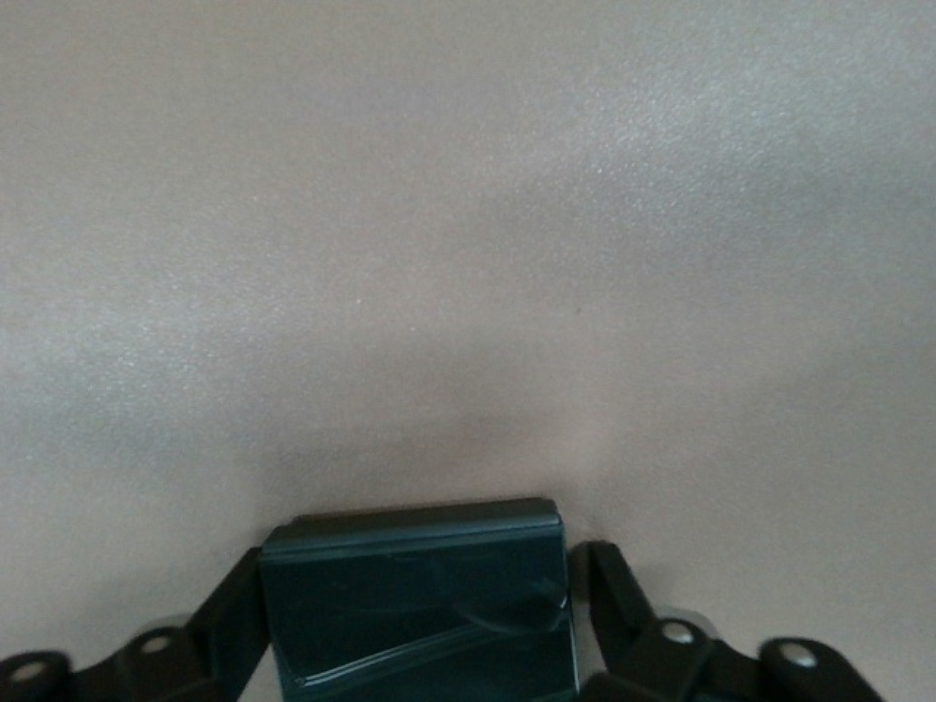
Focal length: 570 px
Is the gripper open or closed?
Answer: The gripper is open, with its fingers apart.
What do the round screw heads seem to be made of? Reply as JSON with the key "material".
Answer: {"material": "metal"}
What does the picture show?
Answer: A glossy, dark rectangular block sits between two black gripper fingers, against a plain greyish surface with a soft sheen.
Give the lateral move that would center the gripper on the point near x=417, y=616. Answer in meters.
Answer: Left by 0.002 metres.
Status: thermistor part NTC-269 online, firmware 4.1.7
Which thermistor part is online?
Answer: The thermistor part online is NTC-269.
